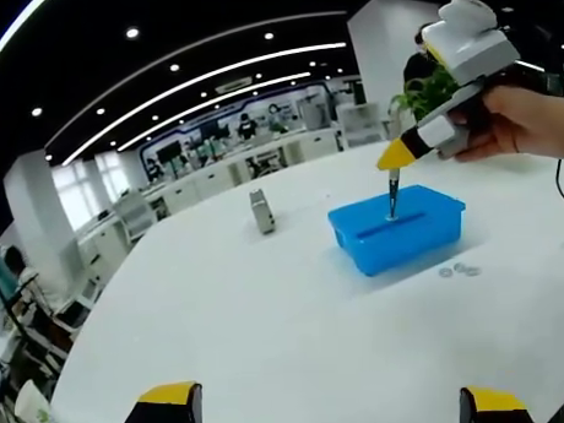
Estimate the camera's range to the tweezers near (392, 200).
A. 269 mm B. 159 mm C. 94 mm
A
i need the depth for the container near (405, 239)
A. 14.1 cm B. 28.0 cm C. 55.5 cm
B
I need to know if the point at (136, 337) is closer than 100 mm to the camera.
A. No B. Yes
A
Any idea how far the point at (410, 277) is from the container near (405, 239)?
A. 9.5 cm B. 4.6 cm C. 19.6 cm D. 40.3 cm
B
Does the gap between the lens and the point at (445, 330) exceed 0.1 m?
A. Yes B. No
A
